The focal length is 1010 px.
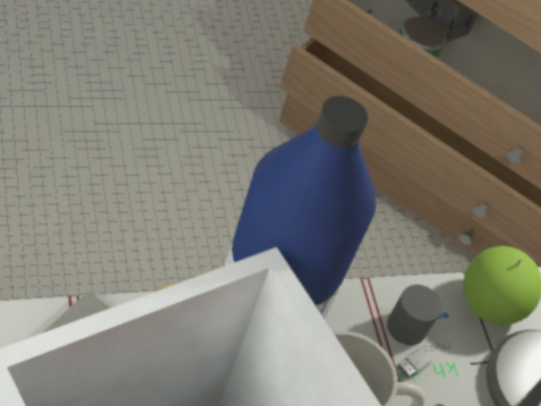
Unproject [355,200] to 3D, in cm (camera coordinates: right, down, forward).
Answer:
(5.6, -0.2, 66.6)

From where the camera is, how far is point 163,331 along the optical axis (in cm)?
65.4

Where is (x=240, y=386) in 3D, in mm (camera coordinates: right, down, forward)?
(-23, 138, 767)

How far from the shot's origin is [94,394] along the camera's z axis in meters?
0.675

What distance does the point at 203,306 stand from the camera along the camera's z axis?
0.656 metres

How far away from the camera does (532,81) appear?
6.018ft

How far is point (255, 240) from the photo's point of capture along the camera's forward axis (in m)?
0.696

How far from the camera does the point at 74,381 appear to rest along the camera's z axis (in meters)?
0.644

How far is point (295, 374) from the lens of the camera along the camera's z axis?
678 millimetres

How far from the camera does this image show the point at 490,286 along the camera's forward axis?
905mm

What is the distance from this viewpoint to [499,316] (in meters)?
0.912
